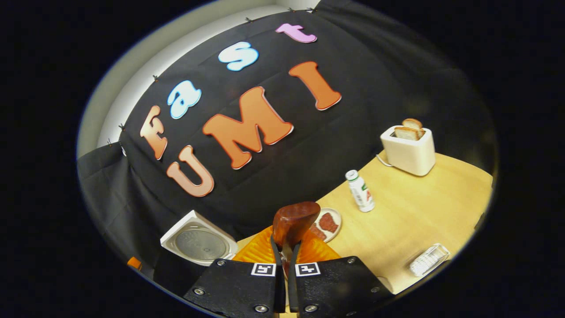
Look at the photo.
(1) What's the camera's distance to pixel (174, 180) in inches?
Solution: 28.0
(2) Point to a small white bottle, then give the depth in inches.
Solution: (360, 191), 14.8in
